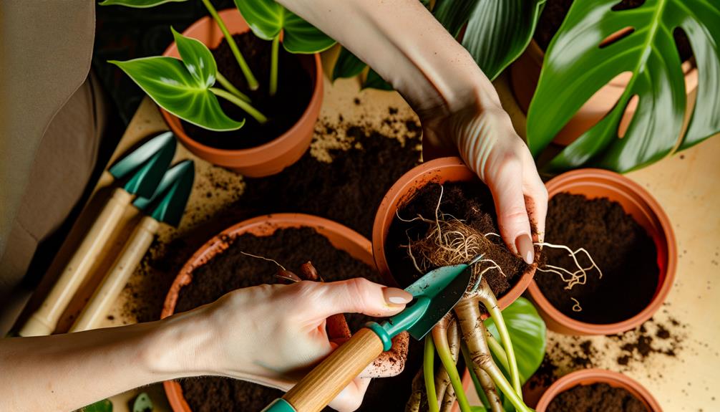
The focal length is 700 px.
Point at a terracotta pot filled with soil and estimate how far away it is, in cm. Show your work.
Pixel: (277, 108)
Edge pixels: (231, 8), (273, 173)
Apparent size = sqrt((273 - 231)^2 + (173 - 8)^2) = 170 px
Real size ≈ 17.9 cm
Depth = focal length * real size / apparent size = 700 * 17.9 / 170 = 73.7 cm
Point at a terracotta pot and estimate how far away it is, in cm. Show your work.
Pixel: (593, 104)
Edge pixels: (512, 87), (691, 106)
Apparent size = sqrt((691 - 512)^2 + (106 - 87)^2) = 180 px
Real size ≈ 18.4 cm
Depth = focal length * real size / apparent size = 700 * 18.4 / 180 = 71.6 cm
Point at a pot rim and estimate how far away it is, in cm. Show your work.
Pixel: (662, 233)
Edge pixels: (607, 333), (623, 176)
Apparent size = sqrt((623 - 607)^2 + (333 - 176)^2) = 158 px
Real size ≈ 14.9 cm
Depth = focal length * real size / apparent size = 700 * 14.9 / 158 = 66.0 cm
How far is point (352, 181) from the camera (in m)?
0.76
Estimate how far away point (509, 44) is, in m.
0.62
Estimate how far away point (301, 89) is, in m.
0.76
